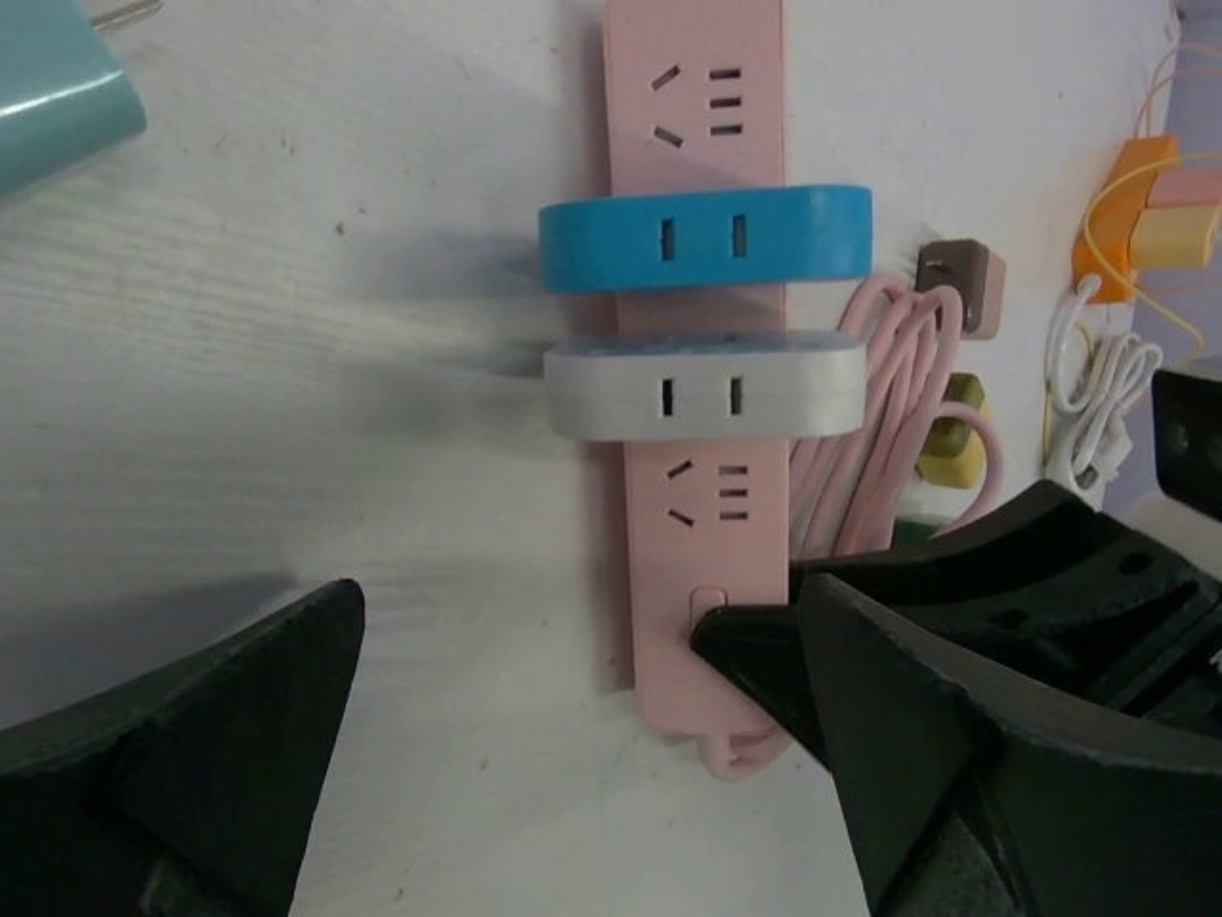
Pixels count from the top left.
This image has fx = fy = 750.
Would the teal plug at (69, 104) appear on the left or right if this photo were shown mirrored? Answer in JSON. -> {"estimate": "right"}
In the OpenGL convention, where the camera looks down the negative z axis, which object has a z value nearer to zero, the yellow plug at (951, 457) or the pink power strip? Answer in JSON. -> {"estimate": "the pink power strip"}
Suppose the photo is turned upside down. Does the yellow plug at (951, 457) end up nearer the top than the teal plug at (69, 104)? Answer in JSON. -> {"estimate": "yes"}
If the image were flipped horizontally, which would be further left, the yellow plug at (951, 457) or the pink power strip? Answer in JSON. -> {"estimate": "the yellow plug"}
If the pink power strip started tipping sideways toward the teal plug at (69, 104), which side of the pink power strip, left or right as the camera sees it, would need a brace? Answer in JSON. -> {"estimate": "left"}
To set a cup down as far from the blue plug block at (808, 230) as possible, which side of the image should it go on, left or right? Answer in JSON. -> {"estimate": "left"}
